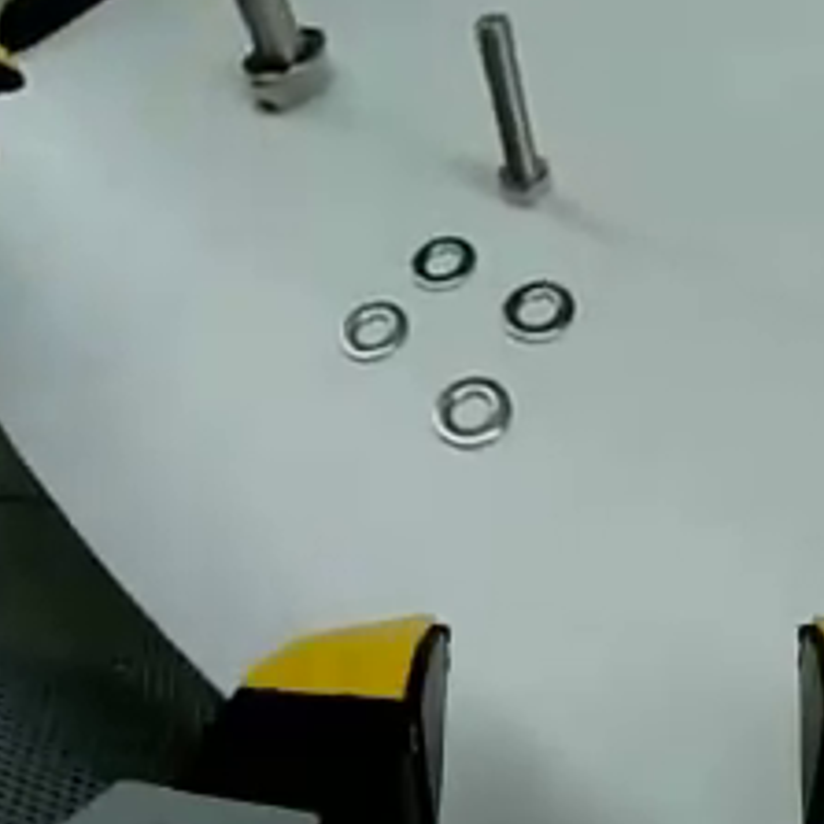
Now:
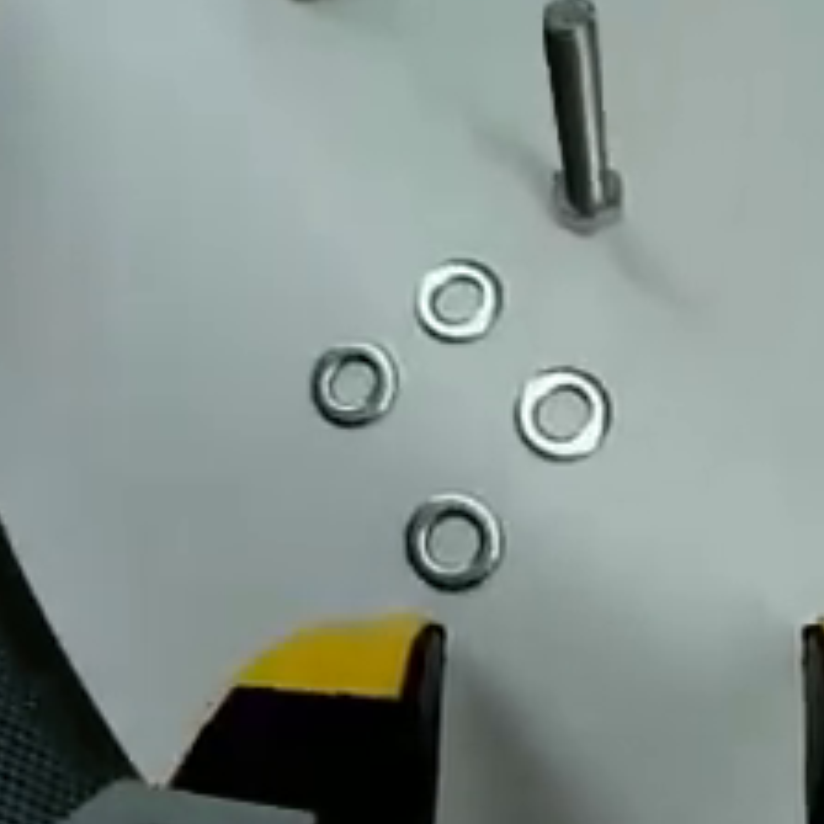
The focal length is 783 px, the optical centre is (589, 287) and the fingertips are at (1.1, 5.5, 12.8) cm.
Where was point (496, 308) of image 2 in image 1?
[471, 262]
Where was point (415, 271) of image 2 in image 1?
[404, 249]
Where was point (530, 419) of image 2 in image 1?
[513, 322]
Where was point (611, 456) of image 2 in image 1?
[580, 333]
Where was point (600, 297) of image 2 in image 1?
[553, 243]
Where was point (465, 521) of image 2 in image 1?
[476, 399]
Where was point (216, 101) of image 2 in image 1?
[219, 187]
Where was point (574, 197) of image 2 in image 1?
[514, 177]
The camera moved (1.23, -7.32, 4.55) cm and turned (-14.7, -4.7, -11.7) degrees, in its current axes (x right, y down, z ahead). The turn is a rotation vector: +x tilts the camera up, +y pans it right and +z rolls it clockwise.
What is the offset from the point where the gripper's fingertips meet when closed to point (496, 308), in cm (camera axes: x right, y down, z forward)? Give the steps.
Same point in image 1: (471, 262)
Lens distortion: small
Corrected for the turn = (471, 262) rotated by (14.7, 4.7, 11.7) degrees = (561, 39)
Shift in y = 39 − 308 = -269 px
Pixels from centre = 39 − 287 = -248 px
Depth = (focal length × move down − pixels from centre × move ahead) / shift = (783 × (-7.32) − (-248) × 4.55) / (-269) = (-5731.56 − (-1128.4)) / (-269) = -4603.16 / (-269) = 17.1 cm
Right of the camera = (x − centre x) × depth / focal length = (496 − 589) × 17.1 / 783 = -2.0 cm
Down from the camera = (y − centre y) × depth / focal length = (308 − 287) × 17.1 / 783 = 0.5 cm
From the fingertips = (right, down, depth) − fingertips = (-2.0, 0.5, 17.1) − (1.1, 5.5, 12.8) = (-3.1, -5.0, 4.3) cm
Is that point where the fingertips would close? no
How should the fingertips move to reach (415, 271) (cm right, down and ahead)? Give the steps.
Same point in image 1: (404, 249)
Lens distortion: small
Corrected for the turn = (404, 249) rotated by (14.7, 4.7, 11.7) degrees = (496, 12)
Shift in y = 12 − 271 = -259 px
Pixels from centre = 12 − 287 = -275 px
Depth = (focal length × move down − pixels from centre × move ahead) / shift = (783 × (-7.32) − (-275) × 4.55) / (-259) = (-5731.56 − (-1251.25)) / (-259) = -4480.31 / (-259) = 17.3 cm
Right of the camera = (x − centre x) × depth / focal length = (415 − 589) × 17.3 / 783 = -3.8 cm
Down from the camera = (y − centre y) × depth / focal length = (271 − 287) × 17.3 / 783 = -0.4 cm
From the fingertips = (right, down, depth) − fingertips = (-3.8, -0.4, 17.3) − (1.1, 5.5, 12.8) = (-4.9, -5.9, 4.5) cm
Is that point where the fingertips would close? no
